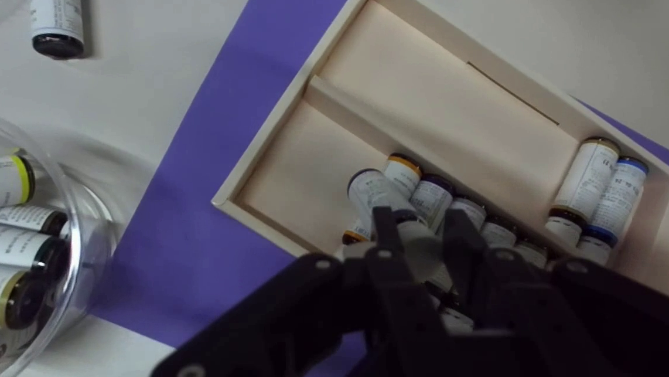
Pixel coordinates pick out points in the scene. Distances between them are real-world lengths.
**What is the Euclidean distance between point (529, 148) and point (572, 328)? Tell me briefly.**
It comes to 23 cm.

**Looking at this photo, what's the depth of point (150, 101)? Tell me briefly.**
I'd estimate 26 cm.

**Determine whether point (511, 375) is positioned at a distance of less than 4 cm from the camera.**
No

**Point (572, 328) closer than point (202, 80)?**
Yes

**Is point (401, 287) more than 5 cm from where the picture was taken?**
Yes

